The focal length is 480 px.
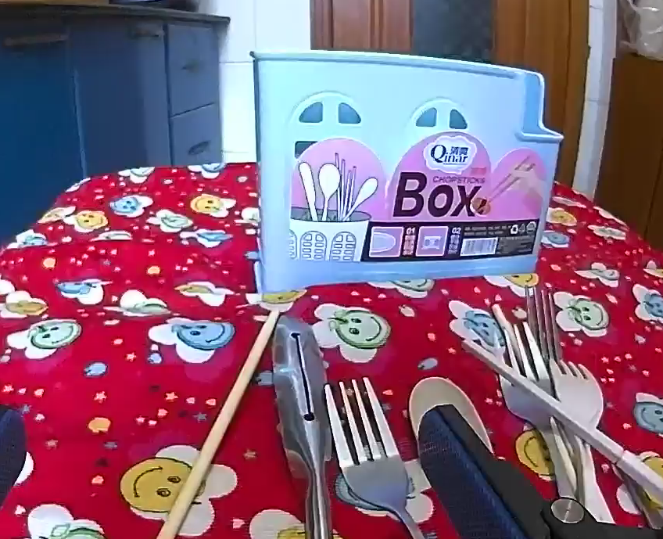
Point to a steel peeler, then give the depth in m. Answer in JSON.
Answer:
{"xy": [307, 440], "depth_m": 0.164}

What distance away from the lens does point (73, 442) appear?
0.155m

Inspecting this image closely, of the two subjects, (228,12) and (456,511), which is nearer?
(456,511)

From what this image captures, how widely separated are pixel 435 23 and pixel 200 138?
790mm

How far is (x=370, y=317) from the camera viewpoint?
239 millimetres

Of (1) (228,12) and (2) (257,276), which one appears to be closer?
(2) (257,276)

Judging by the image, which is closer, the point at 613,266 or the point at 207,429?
the point at 207,429

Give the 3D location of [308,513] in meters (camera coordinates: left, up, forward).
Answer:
(0.004, -0.076, 0.138)

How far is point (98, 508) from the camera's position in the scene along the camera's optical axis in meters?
0.131

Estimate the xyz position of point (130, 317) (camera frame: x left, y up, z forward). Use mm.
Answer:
(102, -25, 232)

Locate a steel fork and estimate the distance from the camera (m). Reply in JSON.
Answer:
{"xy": [374, 463], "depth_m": 0.169}

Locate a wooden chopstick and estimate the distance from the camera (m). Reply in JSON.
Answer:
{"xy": [181, 501], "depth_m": 0.138}

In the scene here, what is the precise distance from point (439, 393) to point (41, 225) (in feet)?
1.139

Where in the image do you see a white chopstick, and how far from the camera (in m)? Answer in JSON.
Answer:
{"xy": [620, 455], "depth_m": 0.157}

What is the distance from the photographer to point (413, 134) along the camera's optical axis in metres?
0.246

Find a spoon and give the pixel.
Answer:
(432, 400)

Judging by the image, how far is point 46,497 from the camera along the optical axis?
0.129 metres

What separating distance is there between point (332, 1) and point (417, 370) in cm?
136.6

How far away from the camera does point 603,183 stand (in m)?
1.261

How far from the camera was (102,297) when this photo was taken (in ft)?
0.868

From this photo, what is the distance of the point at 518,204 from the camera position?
283mm

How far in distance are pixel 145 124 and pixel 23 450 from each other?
101.4 centimetres
